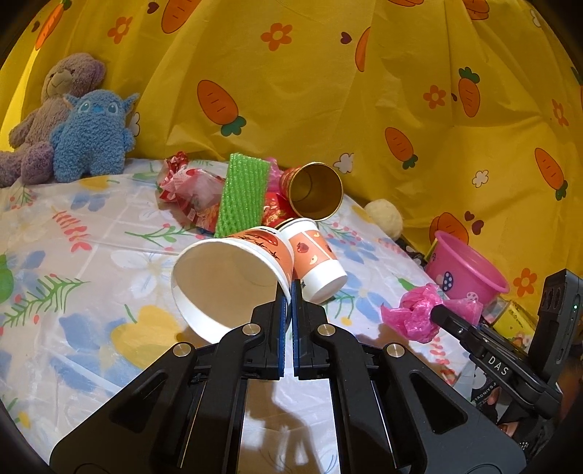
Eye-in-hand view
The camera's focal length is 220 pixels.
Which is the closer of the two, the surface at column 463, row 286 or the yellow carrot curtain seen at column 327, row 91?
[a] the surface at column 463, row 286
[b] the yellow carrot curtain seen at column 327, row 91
a
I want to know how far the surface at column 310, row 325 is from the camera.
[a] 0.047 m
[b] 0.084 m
b
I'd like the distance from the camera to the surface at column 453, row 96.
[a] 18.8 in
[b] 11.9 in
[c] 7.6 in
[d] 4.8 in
a
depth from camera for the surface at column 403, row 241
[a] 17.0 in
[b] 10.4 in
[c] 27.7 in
c
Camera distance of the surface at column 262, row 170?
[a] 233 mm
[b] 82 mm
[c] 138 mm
a
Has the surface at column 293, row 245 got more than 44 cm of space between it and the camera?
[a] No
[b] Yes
a
